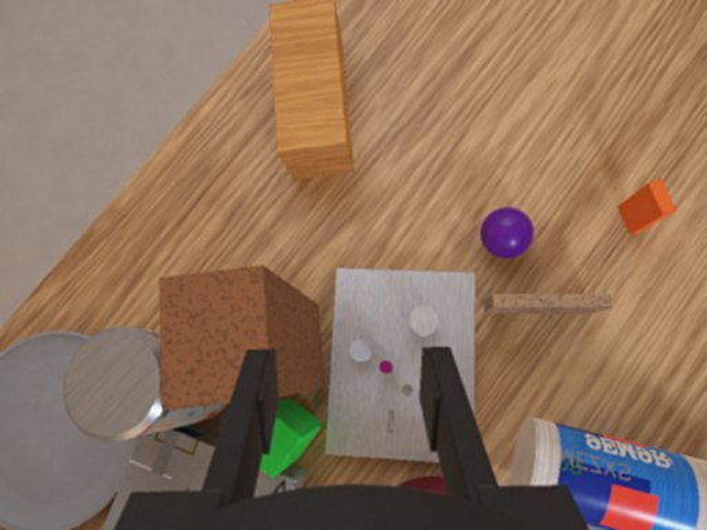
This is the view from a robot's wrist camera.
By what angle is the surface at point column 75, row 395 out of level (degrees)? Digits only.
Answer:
0
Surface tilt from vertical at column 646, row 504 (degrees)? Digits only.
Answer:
85
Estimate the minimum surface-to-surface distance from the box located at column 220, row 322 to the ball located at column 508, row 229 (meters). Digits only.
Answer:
0.14
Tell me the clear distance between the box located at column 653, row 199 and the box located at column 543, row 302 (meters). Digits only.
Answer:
0.06
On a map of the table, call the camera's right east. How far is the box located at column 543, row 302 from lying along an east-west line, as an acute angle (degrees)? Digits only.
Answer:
1
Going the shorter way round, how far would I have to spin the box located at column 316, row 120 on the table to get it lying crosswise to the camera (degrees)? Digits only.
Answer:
85
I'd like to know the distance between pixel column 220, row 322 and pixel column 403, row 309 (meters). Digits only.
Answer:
0.17
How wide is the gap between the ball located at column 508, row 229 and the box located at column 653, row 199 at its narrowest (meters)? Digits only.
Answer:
0.07
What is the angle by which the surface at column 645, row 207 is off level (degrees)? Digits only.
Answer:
90
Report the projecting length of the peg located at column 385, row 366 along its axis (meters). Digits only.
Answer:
0.03
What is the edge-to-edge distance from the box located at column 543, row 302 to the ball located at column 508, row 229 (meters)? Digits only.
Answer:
0.03
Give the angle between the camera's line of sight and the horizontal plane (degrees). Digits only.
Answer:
77
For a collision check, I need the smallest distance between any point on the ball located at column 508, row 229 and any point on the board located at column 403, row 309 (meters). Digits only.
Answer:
0.02
